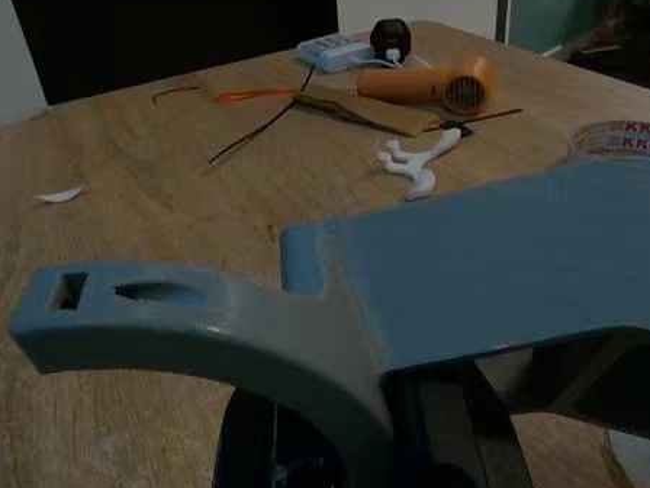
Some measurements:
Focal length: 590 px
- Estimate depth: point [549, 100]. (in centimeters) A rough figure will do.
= 57
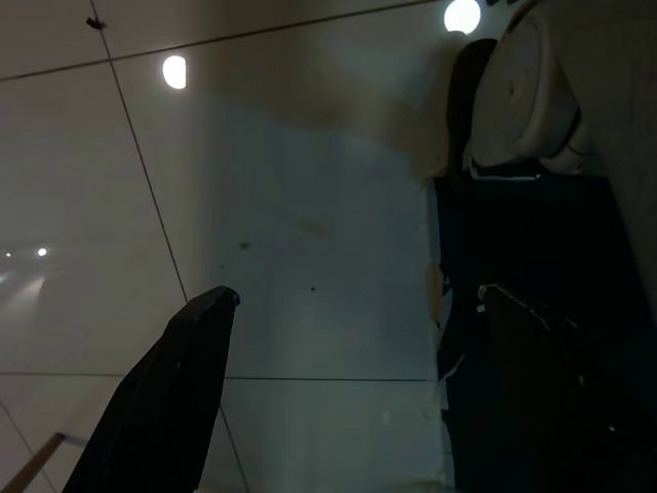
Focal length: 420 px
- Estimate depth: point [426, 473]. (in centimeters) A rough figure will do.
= 88
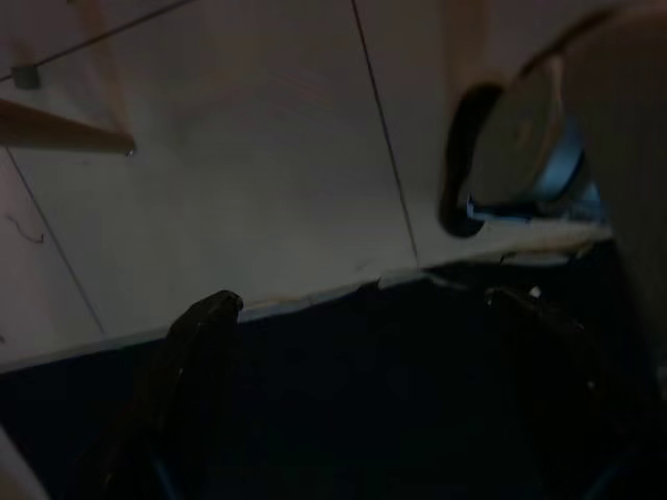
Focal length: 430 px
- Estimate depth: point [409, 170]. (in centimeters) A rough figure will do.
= 58
